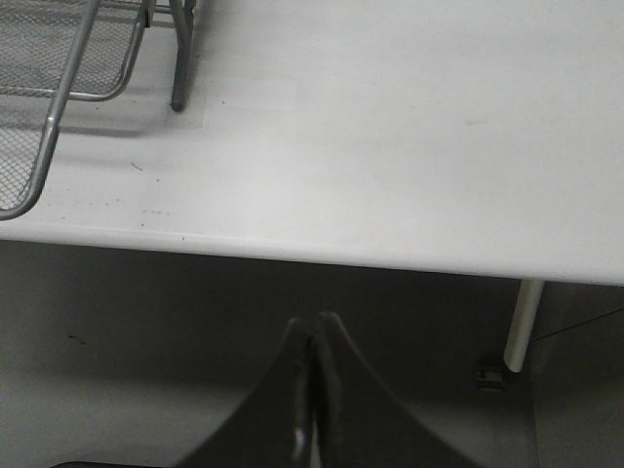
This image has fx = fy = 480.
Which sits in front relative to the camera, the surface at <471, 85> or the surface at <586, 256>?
That would be the surface at <586, 256>.
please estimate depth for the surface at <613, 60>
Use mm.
Roughly 428 mm.
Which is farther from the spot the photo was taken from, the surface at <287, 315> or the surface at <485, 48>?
The surface at <287, 315> is the farther one.
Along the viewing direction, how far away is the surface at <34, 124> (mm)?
It's 385 mm away.
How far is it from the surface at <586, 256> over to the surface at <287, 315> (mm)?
About 731 mm apart.
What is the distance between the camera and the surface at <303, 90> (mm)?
Depth: 406 mm.
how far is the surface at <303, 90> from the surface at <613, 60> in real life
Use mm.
About 277 mm.
